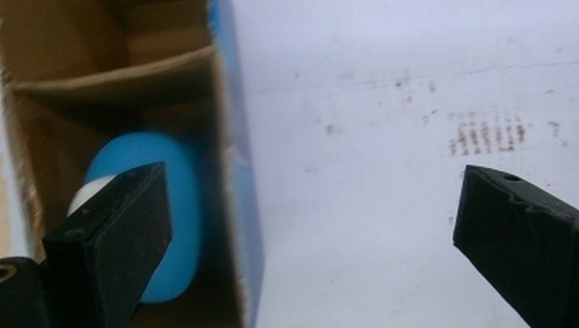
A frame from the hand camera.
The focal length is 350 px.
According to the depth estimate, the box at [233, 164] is 6.6 in from the camera.
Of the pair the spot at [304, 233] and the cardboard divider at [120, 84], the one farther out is the spot at [304, 233].
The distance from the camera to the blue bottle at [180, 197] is 6.4 in.
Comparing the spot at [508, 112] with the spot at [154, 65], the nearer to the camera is the spot at [154, 65].
